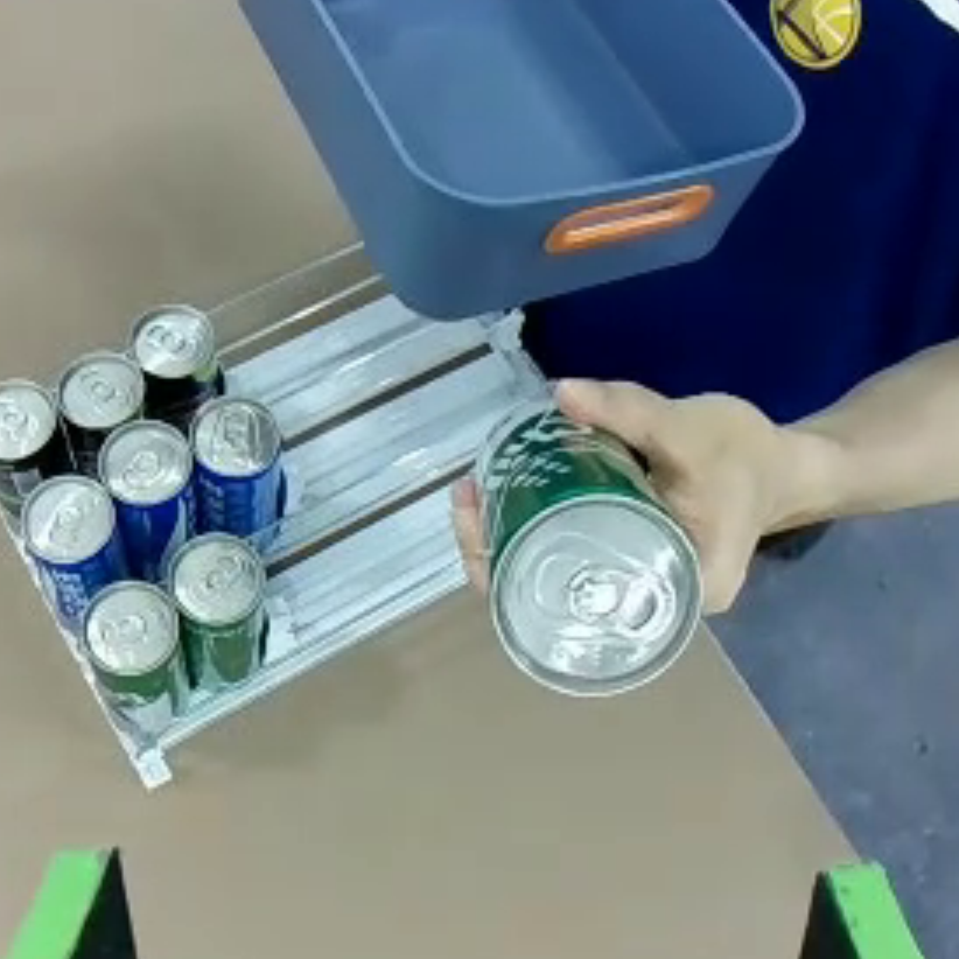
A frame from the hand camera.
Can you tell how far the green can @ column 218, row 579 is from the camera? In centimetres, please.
Looks like 65.8 centimetres.
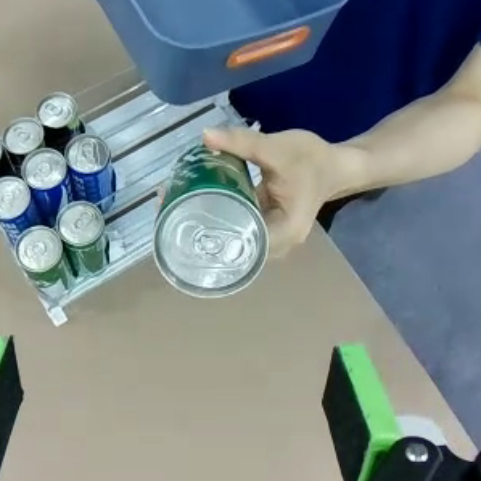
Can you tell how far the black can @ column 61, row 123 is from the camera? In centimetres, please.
Looks like 69.2 centimetres.
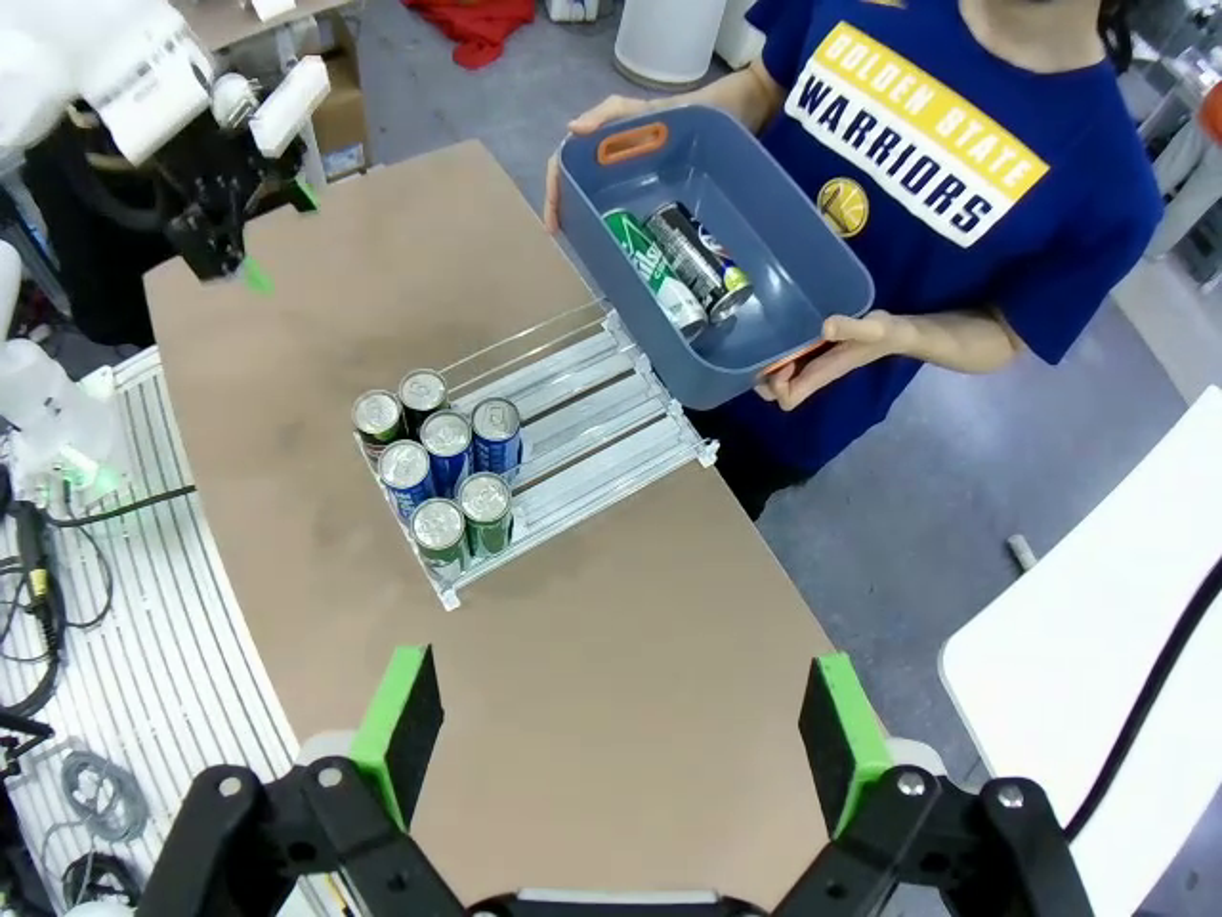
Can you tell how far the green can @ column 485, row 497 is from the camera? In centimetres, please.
Looks like 65.9 centimetres.
